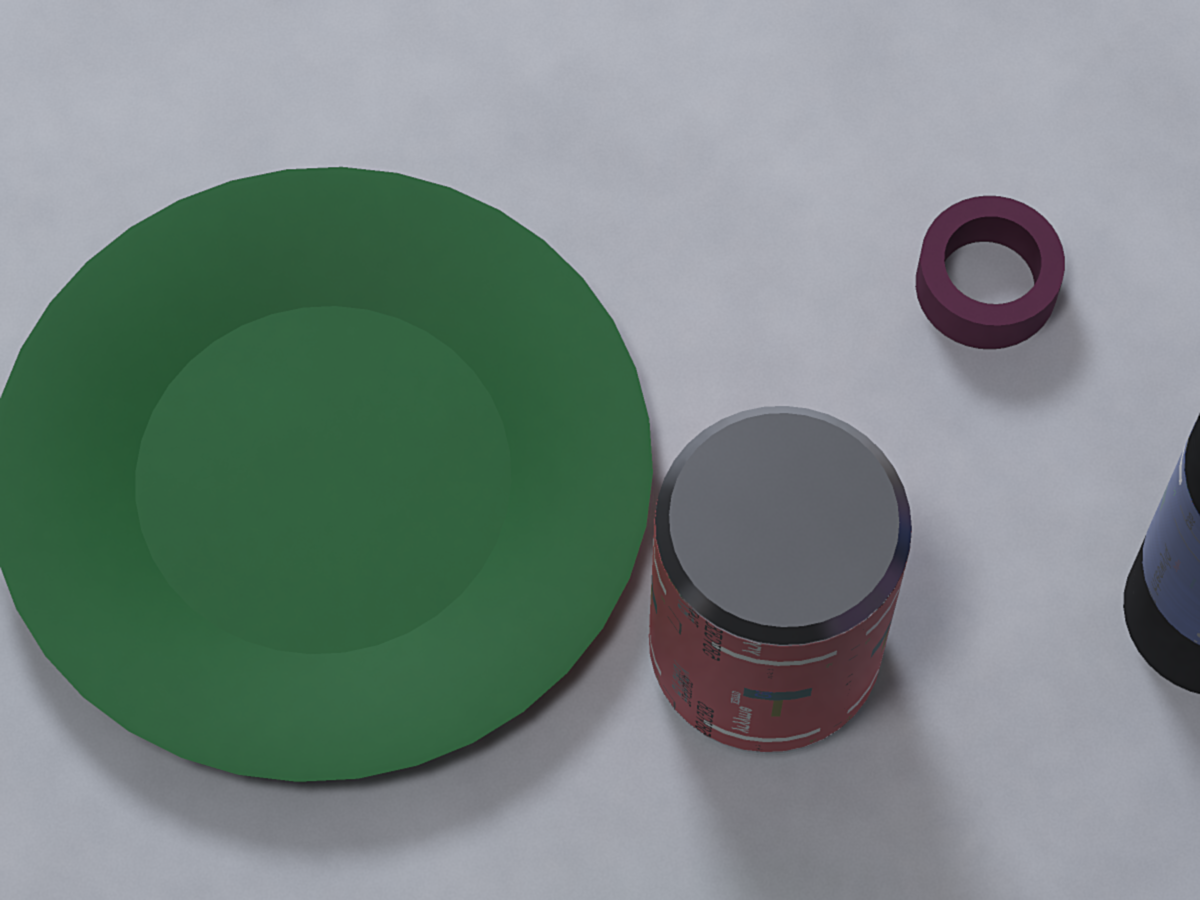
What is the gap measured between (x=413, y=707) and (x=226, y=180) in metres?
0.203

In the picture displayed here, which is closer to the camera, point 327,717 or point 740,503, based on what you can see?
point 740,503

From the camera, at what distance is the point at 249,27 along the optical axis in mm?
1109

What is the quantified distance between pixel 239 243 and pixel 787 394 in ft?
0.617

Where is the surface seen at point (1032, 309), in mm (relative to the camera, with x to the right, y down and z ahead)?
(141, -46, 1047)

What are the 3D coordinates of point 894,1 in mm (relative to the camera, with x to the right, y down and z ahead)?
(102, -155, 1114)

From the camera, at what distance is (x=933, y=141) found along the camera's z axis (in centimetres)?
109.3

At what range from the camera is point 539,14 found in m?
1.111

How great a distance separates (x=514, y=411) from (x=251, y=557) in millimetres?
98

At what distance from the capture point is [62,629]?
1.008m

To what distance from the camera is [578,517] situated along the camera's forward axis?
1026 mm

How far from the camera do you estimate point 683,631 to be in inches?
36.97

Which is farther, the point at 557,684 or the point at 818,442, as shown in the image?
the point at 557,684

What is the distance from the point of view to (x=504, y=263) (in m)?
1.059

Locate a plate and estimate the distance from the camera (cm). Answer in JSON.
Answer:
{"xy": [321, 474], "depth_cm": 104.0}

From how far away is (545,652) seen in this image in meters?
1.006

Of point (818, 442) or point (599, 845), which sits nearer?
point (818, 442)

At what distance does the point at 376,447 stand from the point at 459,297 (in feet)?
0.190
